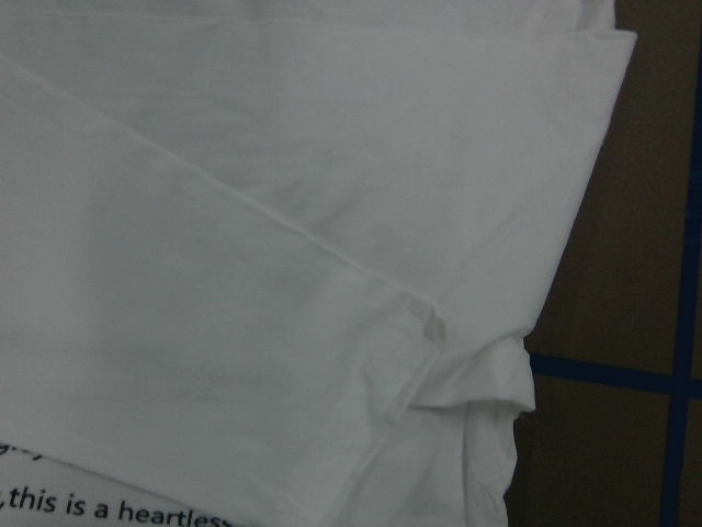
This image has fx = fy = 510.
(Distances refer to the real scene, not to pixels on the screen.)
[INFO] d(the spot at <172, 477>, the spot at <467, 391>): 14.0 centimetres
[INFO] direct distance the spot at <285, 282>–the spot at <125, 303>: 7.6 centimetres
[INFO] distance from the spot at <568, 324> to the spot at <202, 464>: 19.3 centimetres
